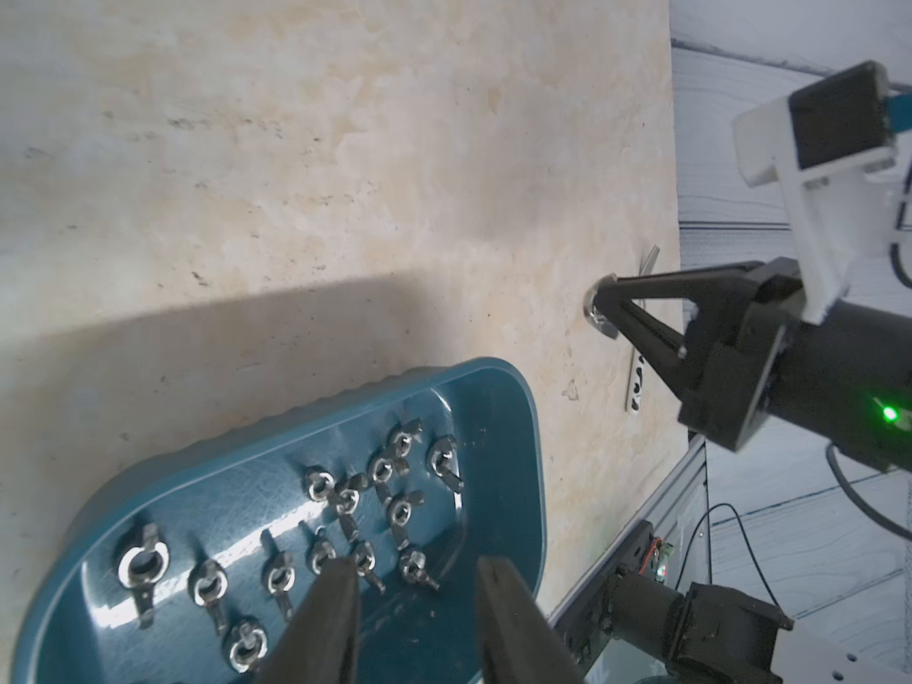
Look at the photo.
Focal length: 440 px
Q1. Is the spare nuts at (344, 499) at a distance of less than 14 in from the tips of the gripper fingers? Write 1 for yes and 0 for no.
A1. 1

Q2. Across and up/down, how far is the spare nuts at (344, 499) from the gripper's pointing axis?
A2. 1.2 in to the left, 4.4 in down

